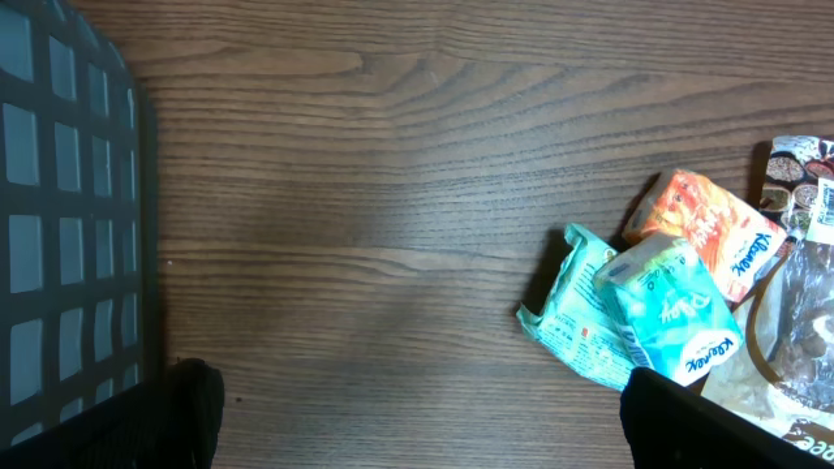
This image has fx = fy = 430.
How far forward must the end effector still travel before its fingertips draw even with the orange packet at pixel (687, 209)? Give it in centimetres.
16.2
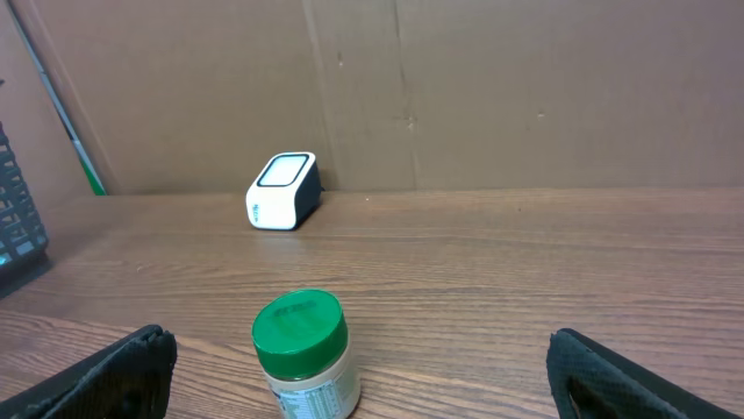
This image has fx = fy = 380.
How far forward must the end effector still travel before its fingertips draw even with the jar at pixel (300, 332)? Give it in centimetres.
12.5
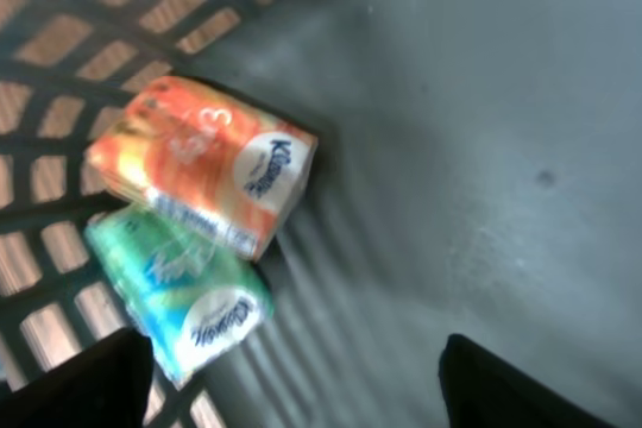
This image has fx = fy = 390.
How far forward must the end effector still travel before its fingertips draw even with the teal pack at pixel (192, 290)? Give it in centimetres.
6.1
